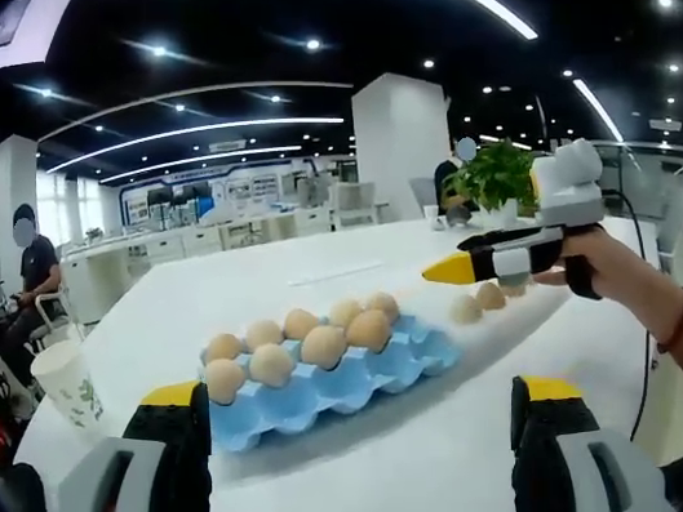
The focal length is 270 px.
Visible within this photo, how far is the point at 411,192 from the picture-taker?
3.37 metres

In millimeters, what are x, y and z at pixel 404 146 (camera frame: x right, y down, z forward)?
(843, -1485, 3425)

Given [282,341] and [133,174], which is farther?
[133,174]

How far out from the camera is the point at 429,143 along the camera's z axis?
140.65 inches

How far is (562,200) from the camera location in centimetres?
17.1

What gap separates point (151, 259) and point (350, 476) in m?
2.82

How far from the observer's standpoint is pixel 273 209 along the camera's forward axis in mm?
3541

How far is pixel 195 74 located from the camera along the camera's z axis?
270.3 centimetres

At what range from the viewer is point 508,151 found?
751 millimetres

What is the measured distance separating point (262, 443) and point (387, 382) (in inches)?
4.40

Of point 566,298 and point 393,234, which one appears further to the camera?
point 393,234

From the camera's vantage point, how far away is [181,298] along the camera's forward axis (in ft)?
1.73

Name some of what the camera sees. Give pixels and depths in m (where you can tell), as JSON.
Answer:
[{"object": "blue egg tray", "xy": [428, 357], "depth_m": 0.225}, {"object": "potted plant", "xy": [499, 174], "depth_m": 0.750}, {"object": "paper cup", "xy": [66, 381]}]

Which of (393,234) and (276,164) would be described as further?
(276,164)

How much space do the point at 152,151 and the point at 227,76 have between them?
10.333 ft

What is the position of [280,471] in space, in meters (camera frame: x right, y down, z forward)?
(-0.045, 0.151, 0.145)

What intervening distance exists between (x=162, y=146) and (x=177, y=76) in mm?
2727

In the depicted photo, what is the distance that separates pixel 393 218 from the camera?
362.6 centimetres
